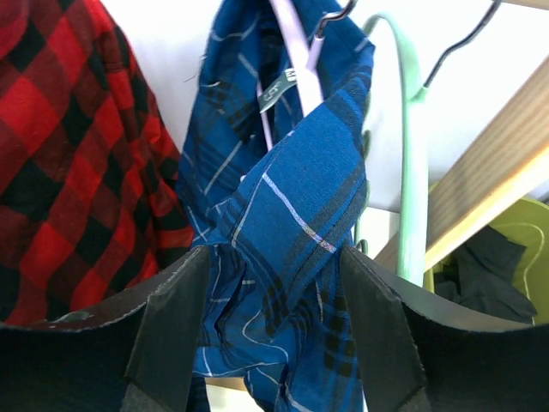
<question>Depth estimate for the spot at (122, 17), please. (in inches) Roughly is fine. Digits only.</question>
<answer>17</answer>
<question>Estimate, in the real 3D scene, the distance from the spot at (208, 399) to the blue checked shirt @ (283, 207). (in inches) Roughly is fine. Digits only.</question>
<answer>19</answer>
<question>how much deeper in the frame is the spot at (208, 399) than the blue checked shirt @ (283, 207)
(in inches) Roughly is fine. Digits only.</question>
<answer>15</answer>
